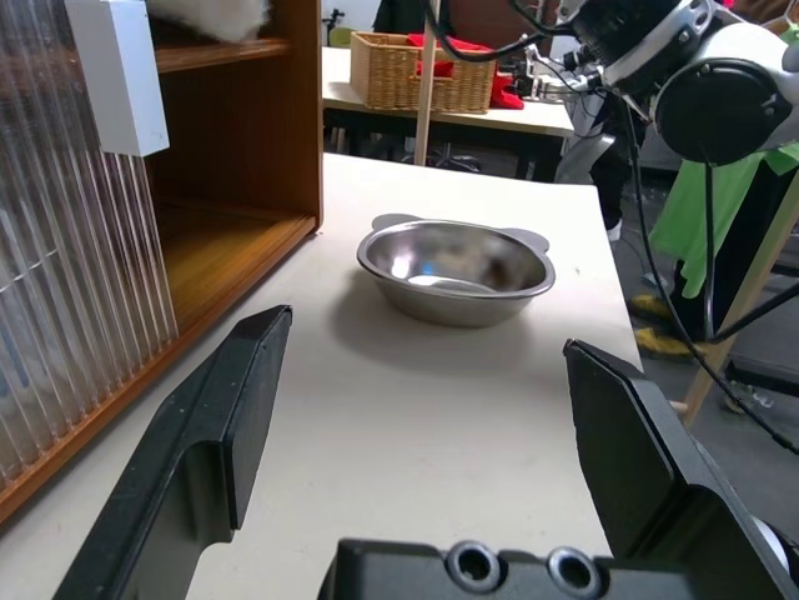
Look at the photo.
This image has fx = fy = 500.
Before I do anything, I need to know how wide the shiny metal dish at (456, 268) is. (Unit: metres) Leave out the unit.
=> 0.133
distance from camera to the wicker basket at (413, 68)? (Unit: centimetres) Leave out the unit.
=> 97.1
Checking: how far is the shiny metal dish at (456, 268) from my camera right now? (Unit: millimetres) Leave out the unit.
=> 408
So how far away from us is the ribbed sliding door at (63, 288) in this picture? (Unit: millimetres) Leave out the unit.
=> 197
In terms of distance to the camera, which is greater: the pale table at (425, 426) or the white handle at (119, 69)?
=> pale table
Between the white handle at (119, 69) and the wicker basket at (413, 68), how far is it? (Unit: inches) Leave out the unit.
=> 34.8
